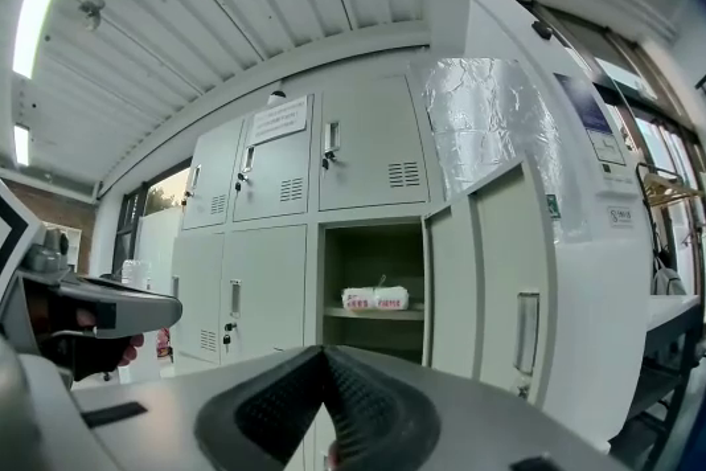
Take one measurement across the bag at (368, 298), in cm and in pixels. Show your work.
Physical span ≈ 14.3 cm
Edges: (341, 298), (407, 298)
Span in the image = 407 − 341 = 66 px
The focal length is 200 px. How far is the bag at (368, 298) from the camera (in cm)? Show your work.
Depth = focal length × physical span ÷ span in the image = 200 × 14.3 ÷ 66 = 43.3 cm
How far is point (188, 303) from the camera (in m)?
0.582
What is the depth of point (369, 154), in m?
0.467
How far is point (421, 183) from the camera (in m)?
0.415
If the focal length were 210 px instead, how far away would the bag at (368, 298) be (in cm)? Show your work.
Depth = focal length × physical span ÷ span in the image = 210 × 14.3 ÷ 66 = 45.5 cm
